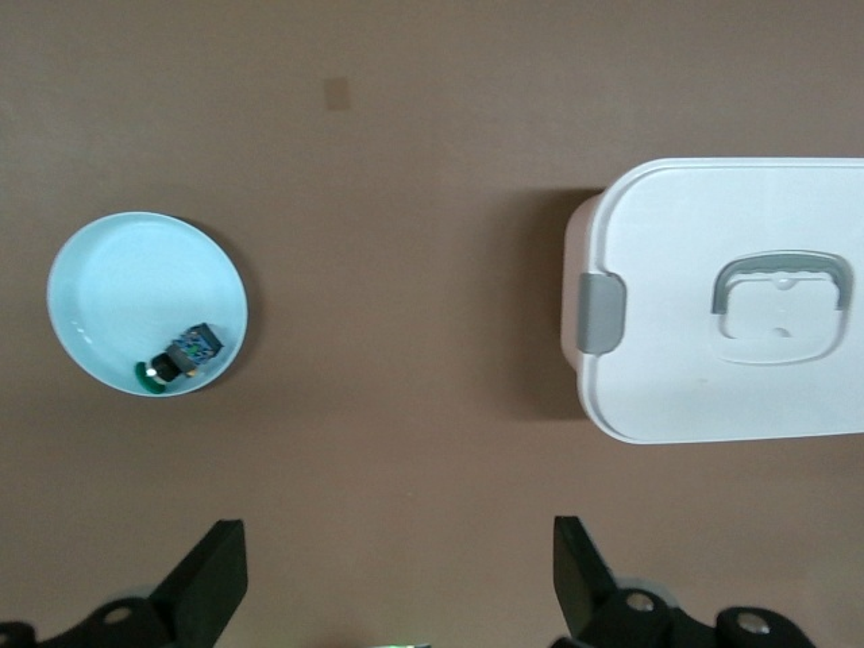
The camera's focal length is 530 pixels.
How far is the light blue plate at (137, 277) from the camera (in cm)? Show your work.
Real size ≈ 18.8 cm
Opposite edges: (76, 232), (218, 375)
Size in the image = sqrt((218 - 76)^2 + (375 - 232)^2) = 202 px
Distance = focal length * real size / size in the image = 530 * 18.8 / 202 = 49.3 cm
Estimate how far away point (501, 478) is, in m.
0.612
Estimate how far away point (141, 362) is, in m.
0.536
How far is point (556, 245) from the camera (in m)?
0.555
